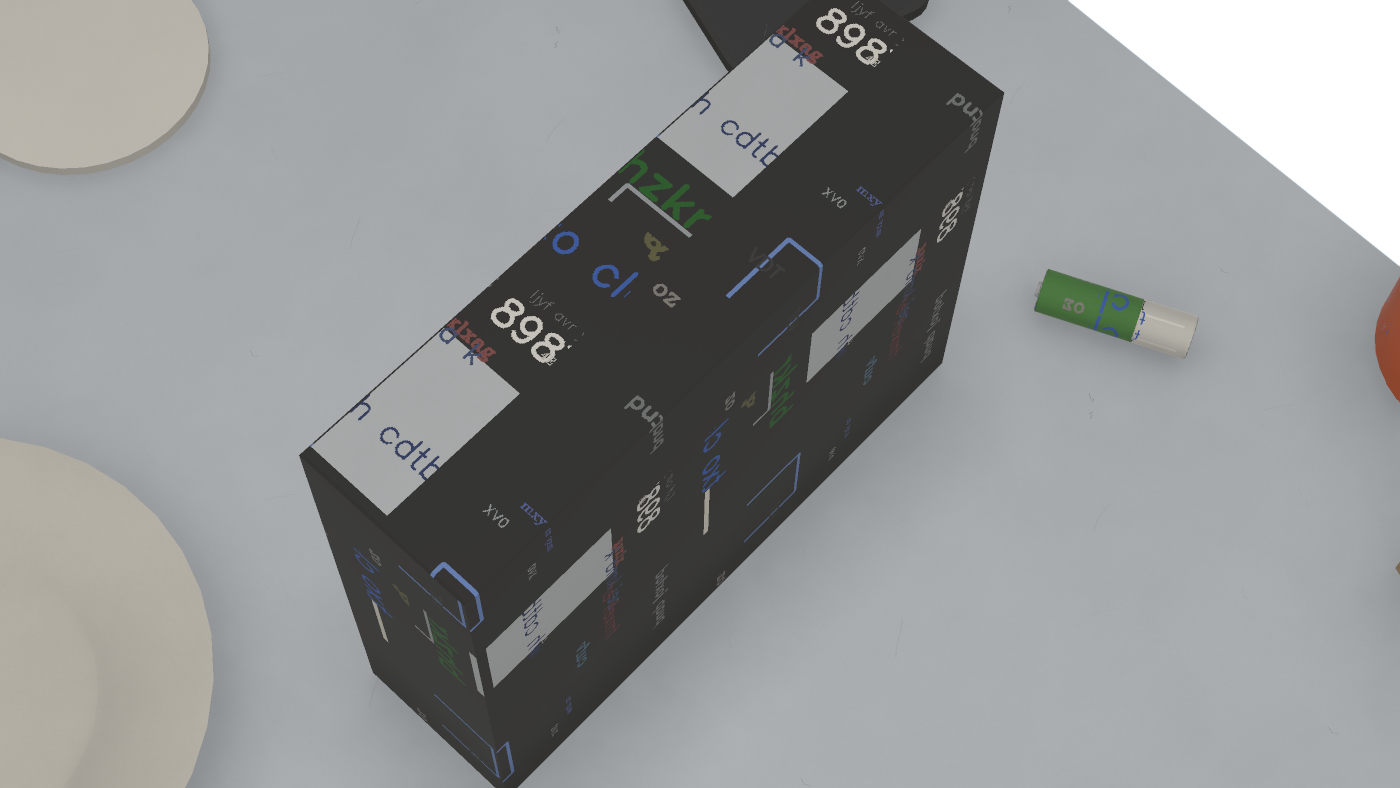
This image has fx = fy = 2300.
the battery @ (1115, 313) camera depth: 28.6 in
camera range to the box @ (657, 382): 21.9 in
point (131, 408) depth (from camera): 28.4 in
depth reading for point (488, 758): 25.3 in
point (358, 671) z distance from camera: 26.9 in
the battery @ (1115, 313) to the box @ (657, 382) straight line: 8.8 in
depth reading for point (621, 596): 24.5 in
point (358, 671) to point (488, 758) straight line: 2.4 in
